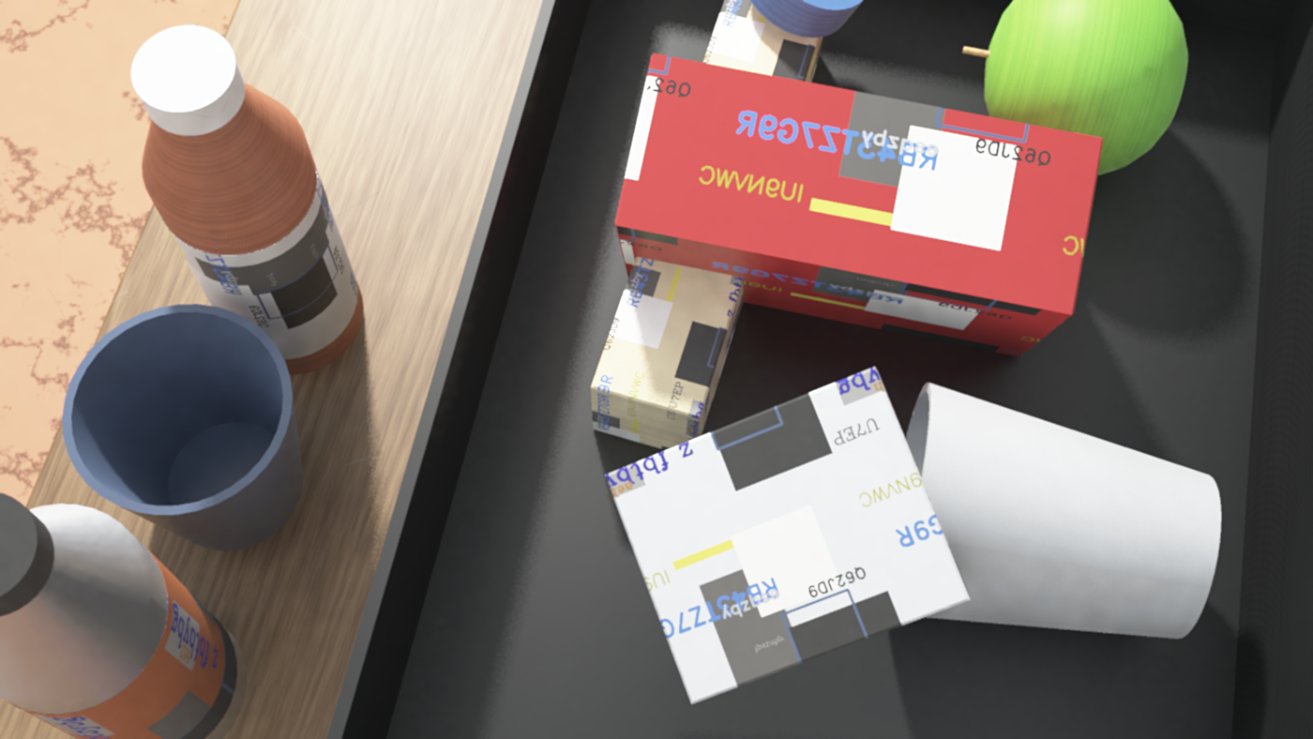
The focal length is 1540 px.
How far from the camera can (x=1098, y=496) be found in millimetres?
499

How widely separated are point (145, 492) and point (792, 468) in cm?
23.6

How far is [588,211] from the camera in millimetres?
621

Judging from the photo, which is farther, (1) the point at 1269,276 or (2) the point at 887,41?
(2) the point at 887,41

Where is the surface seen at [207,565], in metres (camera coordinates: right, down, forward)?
(-0.165, 0.072, 0.564)

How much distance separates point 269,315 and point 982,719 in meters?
0.290

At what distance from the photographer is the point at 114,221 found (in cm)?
132.6

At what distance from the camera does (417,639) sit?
551 mm

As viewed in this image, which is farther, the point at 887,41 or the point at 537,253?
the point at 887,41

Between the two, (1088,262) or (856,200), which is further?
(1088,262)

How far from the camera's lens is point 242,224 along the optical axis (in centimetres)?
48.7

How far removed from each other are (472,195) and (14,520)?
0.276 metres

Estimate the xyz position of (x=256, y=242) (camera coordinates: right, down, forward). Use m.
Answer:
(-0.130, -0.041, 0.498)

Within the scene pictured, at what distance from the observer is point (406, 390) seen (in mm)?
592

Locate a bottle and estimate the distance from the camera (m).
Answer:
[245,198], 0.481 m

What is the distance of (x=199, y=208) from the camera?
0.481m

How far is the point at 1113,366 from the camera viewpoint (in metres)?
0.599

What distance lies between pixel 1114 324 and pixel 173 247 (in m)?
0.375

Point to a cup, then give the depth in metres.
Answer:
(1063, 521), 0.496 metres
